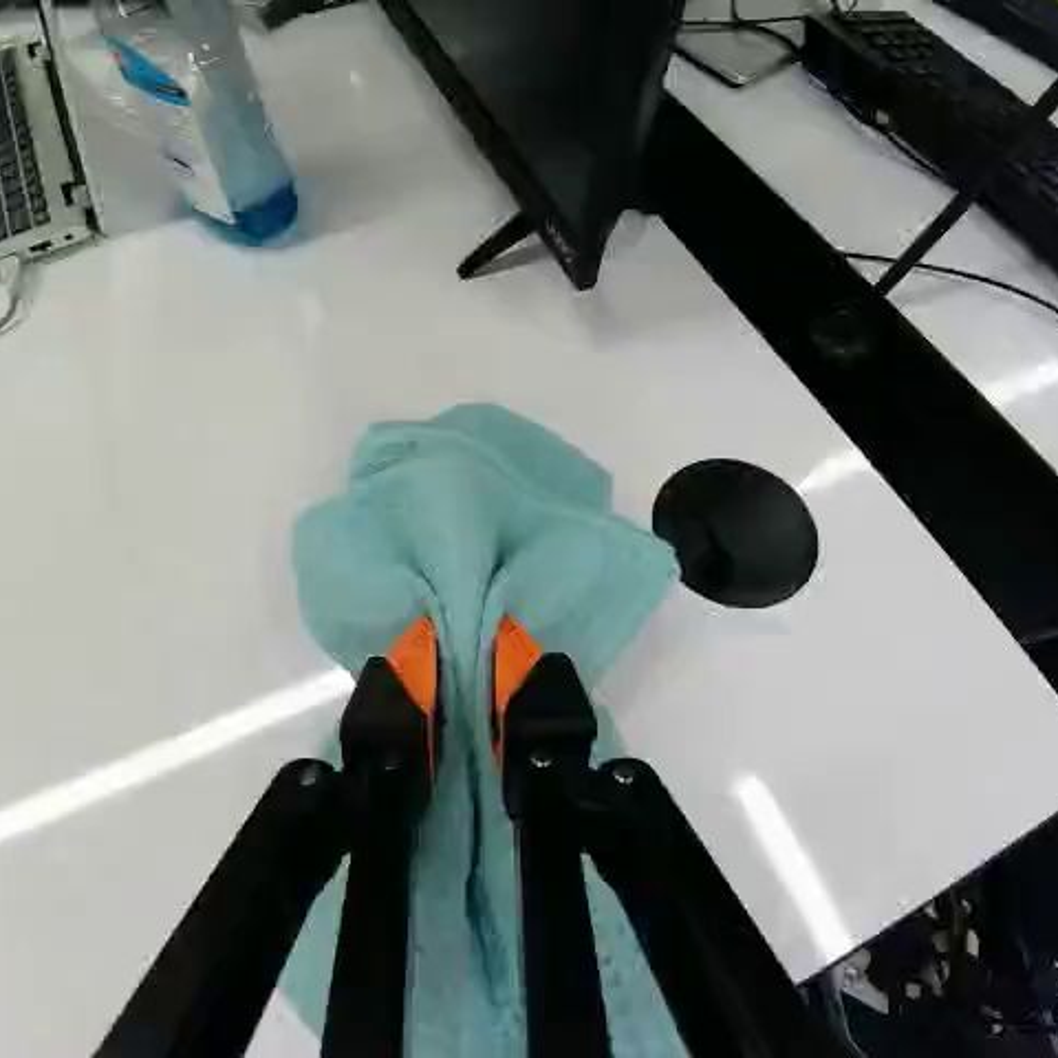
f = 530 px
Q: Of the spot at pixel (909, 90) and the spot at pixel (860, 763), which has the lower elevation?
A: the spot at pixel (860, 763)
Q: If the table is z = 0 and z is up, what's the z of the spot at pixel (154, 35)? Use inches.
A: 4.7 inches
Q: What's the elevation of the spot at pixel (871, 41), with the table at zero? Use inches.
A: 1.6 inches
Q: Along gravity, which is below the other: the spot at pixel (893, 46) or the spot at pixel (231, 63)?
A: the spot at pixel (893, 46)
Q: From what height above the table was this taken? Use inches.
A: 10.6 inches
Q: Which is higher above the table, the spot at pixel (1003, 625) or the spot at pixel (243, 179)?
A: the spot at pixel (243, 179)
